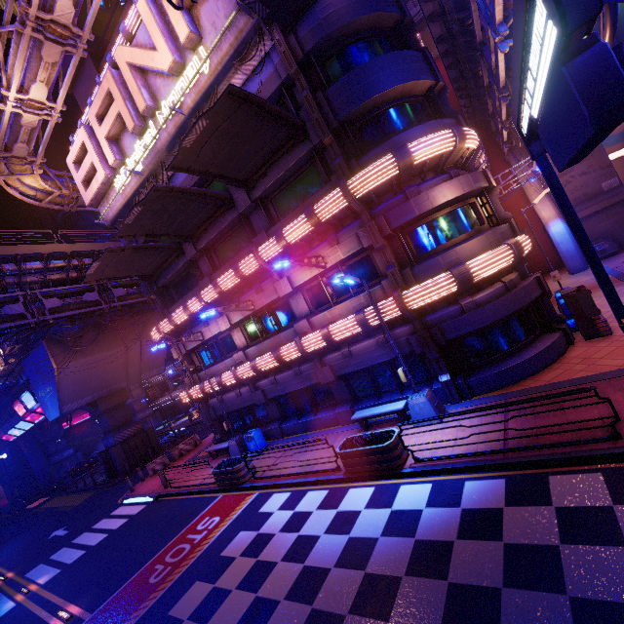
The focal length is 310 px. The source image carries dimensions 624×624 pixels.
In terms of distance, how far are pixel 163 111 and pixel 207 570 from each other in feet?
62.8

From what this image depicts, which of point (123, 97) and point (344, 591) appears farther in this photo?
point (123, 97)

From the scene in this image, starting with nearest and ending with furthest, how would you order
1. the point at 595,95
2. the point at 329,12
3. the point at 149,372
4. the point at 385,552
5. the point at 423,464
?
the point at 595,95 < the point at 385,552 < the point at 423,464 < the point at 329,12 < the point at 149,372

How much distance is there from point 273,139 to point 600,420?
1399 cm

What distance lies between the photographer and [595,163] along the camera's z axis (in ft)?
79.3

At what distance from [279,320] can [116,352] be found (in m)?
21.3

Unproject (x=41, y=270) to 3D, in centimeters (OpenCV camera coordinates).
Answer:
(-2061, -316, 2377)

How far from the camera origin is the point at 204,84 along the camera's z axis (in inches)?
544

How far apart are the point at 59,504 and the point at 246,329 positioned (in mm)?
29708

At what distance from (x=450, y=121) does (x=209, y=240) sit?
41.8 feet

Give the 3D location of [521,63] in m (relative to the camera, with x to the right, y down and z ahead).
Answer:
(2.72, -3.23, 4.06)

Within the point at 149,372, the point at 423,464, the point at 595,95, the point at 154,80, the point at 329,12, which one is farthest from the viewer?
the point at 149,372

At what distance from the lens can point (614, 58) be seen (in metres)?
2.60

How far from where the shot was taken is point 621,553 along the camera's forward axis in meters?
4.88

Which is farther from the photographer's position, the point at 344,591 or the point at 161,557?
the point at 161,557

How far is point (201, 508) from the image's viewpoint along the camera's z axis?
1394 centimetres

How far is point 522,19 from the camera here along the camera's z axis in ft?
10.6

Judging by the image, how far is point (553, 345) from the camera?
1158cm

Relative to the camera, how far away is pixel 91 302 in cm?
2653

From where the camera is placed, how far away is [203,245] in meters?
17.6

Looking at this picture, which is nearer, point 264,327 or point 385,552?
point 385,552

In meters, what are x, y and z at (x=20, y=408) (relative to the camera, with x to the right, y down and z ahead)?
(-30.61, 10.10, 32.81)

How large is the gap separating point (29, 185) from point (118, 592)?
2833 cm
